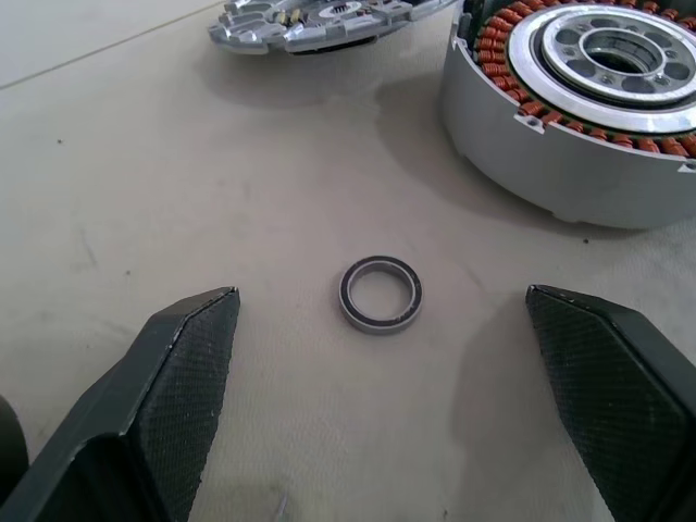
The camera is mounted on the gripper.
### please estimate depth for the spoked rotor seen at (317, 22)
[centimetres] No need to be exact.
Its depth is about 14 cm.

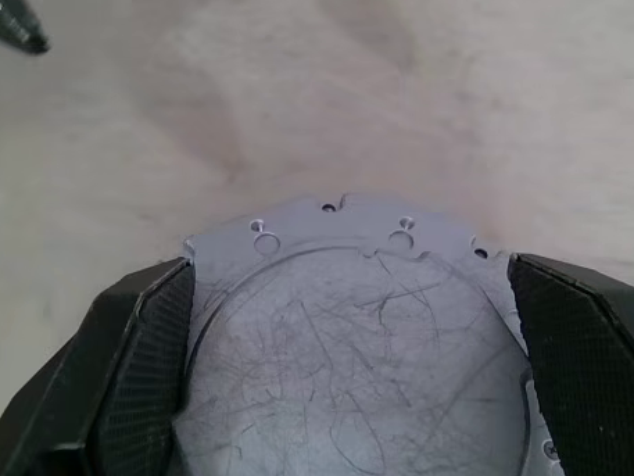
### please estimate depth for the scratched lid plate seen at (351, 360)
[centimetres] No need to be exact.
Its depth is about 9 cm.

